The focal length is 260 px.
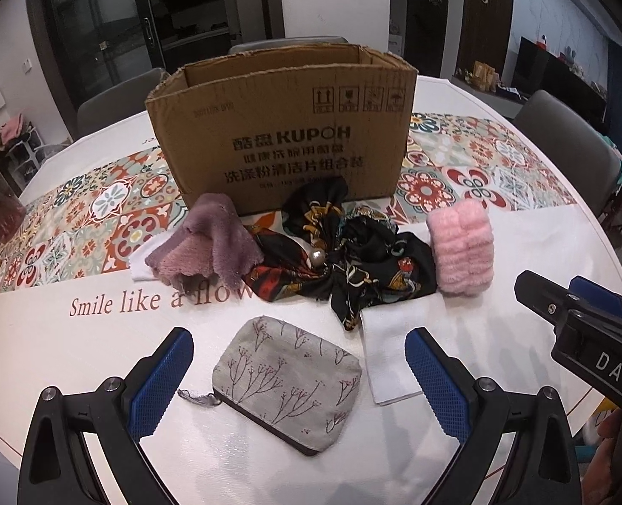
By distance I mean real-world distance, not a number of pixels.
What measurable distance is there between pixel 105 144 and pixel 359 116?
654 millimetres

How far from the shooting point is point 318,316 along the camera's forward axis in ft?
0.709

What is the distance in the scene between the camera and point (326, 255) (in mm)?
229

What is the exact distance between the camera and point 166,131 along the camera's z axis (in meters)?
0.182

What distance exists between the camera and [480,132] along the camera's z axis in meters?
0.423

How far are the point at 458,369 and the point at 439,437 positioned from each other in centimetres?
13.5

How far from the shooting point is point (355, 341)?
0.661 feet

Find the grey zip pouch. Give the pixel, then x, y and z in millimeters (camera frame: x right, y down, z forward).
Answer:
(292, 386), at (-13, 94, 167)

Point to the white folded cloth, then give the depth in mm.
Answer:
(392, 350), 186 mm

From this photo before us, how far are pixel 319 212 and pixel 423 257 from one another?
0.102m

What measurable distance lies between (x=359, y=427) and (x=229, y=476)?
0.350 ft

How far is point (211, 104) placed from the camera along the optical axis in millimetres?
174

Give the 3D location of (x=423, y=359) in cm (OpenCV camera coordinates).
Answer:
(4.6, 4.3, 9.3)

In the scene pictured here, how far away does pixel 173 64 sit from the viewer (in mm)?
2366

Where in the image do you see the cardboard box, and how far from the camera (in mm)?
(285, 137), 213 mm

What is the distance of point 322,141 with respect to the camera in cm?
22.2

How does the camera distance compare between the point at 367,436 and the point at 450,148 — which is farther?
the point at 450,148

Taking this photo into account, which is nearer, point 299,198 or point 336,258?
point 336,258

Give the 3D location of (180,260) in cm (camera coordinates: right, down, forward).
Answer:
(-10.8, 0.6, 19.9)

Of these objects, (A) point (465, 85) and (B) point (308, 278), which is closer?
(B) point (308, 278)
